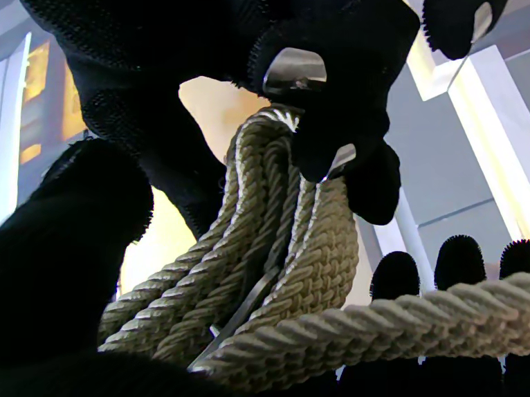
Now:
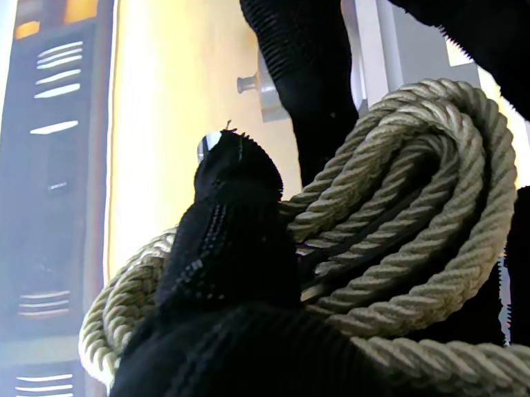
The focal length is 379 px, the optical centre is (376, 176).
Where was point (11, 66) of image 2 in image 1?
[19, 190]
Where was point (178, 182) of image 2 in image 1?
hidden
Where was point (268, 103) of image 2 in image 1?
hidden
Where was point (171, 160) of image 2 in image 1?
[172, 250]
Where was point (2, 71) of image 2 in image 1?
[11, 196]
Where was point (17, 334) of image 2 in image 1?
out of view
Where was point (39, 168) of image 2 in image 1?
hidden
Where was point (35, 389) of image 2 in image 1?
out of view
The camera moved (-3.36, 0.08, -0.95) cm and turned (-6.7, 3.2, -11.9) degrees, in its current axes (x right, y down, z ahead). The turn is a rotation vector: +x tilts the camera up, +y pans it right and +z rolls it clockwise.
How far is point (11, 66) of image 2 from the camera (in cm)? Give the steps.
In image 1: (19, 190)
Lens distortion: too large to triangulate
Depth by eye ≈ 56.9 cm
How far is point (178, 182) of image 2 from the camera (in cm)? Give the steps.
In image 1: hidden, so can't triangulate
Depth by eye ≈ 47.6 cm
